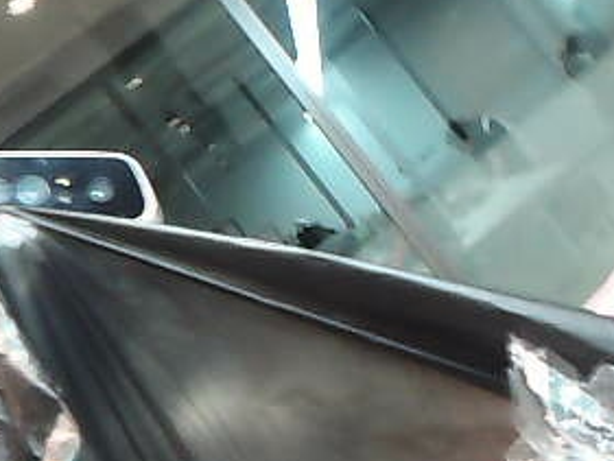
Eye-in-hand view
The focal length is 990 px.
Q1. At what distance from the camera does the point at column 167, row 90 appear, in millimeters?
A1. About 3440 millimeters from the camera.

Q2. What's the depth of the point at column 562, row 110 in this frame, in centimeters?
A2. 283.0 centimeters.

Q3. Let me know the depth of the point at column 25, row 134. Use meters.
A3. 3.501 meters.

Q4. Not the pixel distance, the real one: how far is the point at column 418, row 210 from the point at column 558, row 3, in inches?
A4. I'd say 35.7 inches.

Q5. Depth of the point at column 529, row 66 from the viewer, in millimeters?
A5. Around 3221 millimeters.

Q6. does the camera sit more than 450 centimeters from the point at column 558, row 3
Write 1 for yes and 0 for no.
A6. 0

